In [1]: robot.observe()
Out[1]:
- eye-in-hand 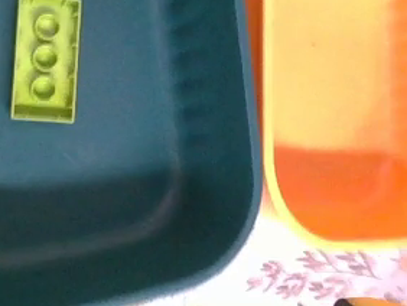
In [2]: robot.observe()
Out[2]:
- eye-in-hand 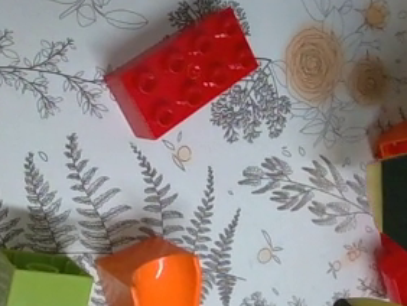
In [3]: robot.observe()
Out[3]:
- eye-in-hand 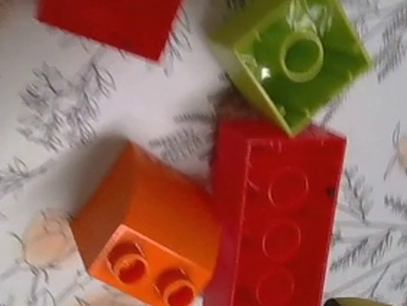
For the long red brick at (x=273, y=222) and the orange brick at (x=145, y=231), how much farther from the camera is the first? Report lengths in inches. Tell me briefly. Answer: By about 0.9 inches.
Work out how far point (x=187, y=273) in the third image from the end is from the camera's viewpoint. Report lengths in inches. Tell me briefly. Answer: 10.4 inches or so.
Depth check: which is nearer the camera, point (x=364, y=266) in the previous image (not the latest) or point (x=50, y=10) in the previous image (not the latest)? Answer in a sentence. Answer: Pretty sure it's point (x=50, y=10) in the previous image (not the latest).
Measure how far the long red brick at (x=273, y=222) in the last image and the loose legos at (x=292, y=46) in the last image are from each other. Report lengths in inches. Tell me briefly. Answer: 2.0 inches or so.
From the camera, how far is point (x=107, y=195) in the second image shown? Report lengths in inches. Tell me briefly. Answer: Estimated at 9.8 inches.
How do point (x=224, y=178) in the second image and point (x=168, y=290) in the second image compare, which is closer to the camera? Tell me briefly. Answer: Should be point (x=168, y=290) in the second image.
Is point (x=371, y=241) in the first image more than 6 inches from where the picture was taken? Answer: Yes
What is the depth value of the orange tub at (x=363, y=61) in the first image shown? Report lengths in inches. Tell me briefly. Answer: 15.6 inches from the camera.
